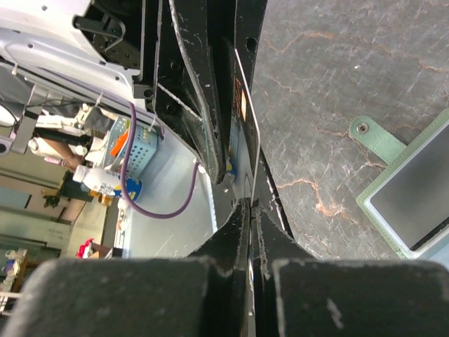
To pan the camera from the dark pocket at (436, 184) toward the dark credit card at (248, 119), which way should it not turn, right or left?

right

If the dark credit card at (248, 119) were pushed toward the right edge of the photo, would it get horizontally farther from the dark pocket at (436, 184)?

no

